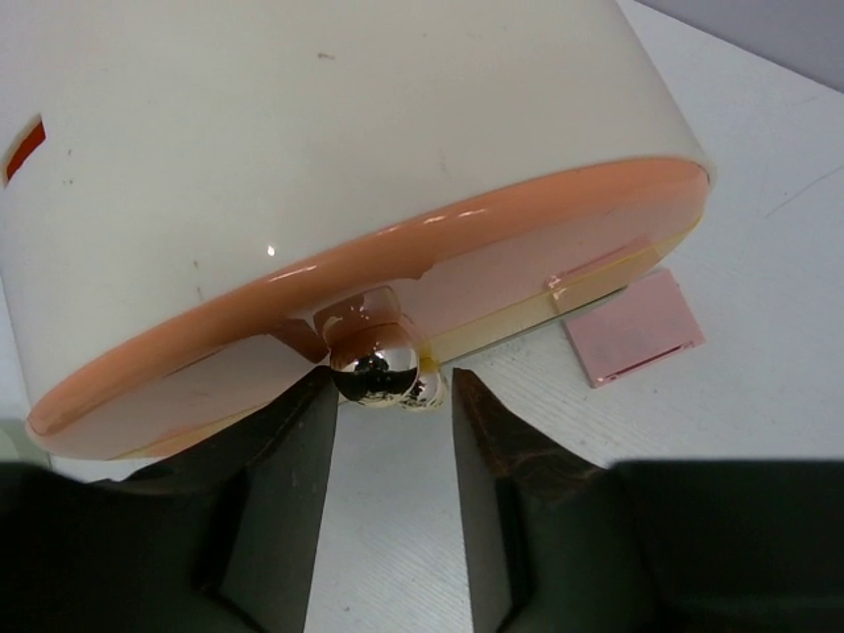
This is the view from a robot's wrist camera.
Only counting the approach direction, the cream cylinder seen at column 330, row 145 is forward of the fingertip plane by 0.008 m.
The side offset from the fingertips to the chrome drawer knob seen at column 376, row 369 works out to 0.003 m left.
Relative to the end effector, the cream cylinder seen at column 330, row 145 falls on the left.
